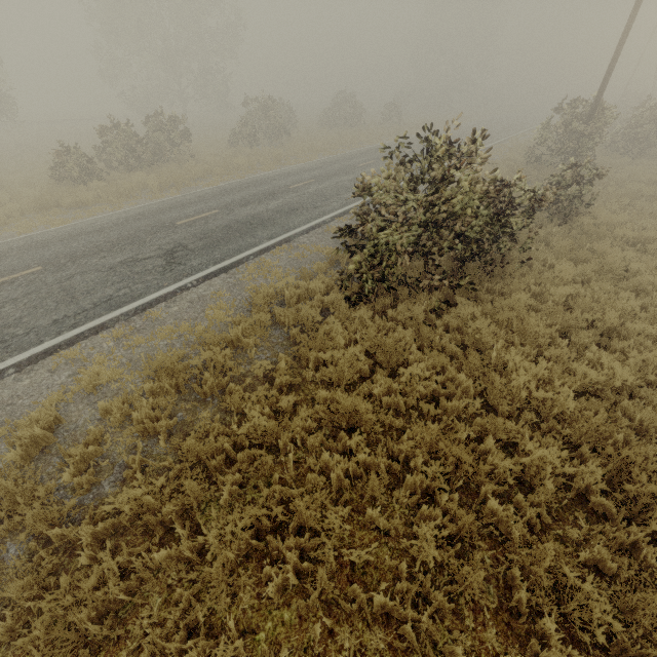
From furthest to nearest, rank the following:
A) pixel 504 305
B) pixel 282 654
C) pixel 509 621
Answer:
pixel 504 305
pixel 509 621
pixel 282 654

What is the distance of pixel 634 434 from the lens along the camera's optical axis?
16.4 ft

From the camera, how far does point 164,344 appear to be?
6.58 metres

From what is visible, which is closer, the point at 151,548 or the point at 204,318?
the point at 151,548

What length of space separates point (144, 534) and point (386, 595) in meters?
2.91

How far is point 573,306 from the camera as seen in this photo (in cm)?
746

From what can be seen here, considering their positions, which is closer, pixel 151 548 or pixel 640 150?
pixel 151 548

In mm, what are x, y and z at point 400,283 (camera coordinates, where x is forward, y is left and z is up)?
(7945, -1750, 1080)

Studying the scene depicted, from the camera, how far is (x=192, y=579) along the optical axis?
3613 millimetres

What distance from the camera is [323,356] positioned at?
5.90 meters

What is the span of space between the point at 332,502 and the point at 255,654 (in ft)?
5.19

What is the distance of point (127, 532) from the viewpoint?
400 cm

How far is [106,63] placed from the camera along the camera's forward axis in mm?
34250

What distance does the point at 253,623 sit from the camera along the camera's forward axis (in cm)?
331

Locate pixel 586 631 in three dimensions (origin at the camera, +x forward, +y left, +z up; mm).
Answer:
(3230, -2539, -2983)

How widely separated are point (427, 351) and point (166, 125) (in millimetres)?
21861

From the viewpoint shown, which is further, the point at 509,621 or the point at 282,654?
the point at 509,621

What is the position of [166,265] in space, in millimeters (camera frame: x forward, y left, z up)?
(8938, 4399, 1718)

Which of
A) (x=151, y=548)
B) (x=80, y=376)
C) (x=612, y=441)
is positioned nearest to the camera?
(x=151, y=548)

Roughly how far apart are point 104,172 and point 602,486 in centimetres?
2452

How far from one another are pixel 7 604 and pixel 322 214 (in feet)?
39.1
